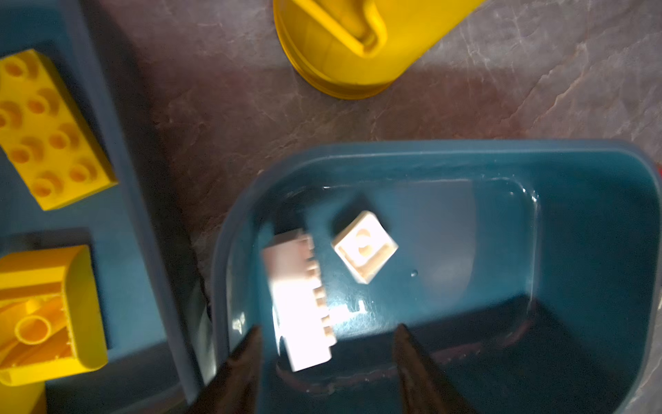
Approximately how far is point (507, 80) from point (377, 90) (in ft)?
0.371

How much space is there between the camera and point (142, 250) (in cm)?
8.0

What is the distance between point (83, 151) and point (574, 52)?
0.343 m

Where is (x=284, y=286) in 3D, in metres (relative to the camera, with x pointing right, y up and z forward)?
(-0.024, -0.042, 0.128)

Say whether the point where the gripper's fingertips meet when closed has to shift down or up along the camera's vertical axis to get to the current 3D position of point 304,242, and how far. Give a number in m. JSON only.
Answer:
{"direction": "up", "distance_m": 0.032}

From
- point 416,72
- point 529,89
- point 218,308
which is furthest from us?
point 529,89

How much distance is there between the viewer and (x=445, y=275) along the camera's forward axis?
181 mm

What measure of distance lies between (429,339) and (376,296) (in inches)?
2.32

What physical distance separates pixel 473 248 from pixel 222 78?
208mm

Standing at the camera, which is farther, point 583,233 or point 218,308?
point 583,233

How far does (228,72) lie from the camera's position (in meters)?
0.137

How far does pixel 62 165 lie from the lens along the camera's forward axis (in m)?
0.114

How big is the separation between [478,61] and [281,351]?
23.8 cm

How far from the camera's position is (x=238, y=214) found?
8.4 cm

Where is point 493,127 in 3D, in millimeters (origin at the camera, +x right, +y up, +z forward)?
(128, 57, 180)

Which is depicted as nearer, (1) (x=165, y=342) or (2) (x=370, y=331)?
(1) (x=165, y=342)

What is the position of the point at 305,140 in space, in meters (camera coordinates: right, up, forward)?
(-0.015, 0.039, 0.151)

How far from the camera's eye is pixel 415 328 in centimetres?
18.0

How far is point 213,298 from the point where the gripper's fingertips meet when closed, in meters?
0.046

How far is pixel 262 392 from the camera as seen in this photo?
13.2 cm

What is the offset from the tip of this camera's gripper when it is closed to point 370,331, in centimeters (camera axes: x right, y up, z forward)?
(3.2, -3.6, 7.8)

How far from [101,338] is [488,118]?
11.26 inches

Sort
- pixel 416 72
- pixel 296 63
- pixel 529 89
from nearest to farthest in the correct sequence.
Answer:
pixel 296 63
pixel 416 72
pixel 529 89

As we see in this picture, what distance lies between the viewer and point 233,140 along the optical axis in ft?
0.463

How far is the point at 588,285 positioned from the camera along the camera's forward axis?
0.166 m

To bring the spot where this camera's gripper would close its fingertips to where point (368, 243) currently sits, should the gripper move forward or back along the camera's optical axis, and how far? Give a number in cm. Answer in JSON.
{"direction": "forward", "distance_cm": 5.7}

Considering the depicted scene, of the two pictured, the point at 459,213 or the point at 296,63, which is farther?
the point at 459,213
